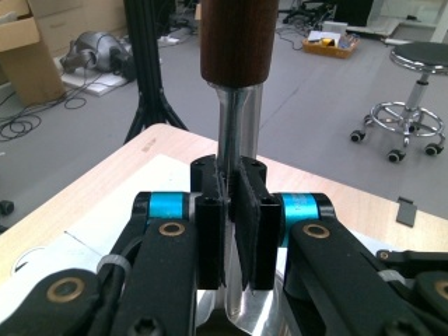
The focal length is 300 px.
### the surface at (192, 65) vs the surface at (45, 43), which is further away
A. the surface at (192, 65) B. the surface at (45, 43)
A.

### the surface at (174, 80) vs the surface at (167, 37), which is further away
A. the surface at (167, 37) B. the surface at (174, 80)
A.

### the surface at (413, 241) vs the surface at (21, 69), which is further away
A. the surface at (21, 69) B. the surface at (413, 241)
A.

